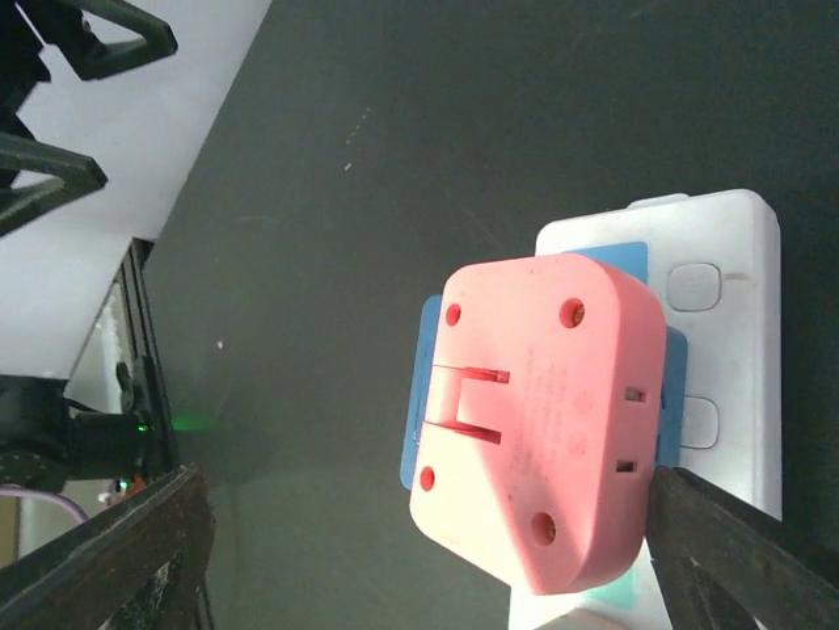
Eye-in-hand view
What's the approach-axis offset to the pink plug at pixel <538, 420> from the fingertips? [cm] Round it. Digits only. 1
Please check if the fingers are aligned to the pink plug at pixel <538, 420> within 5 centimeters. yep
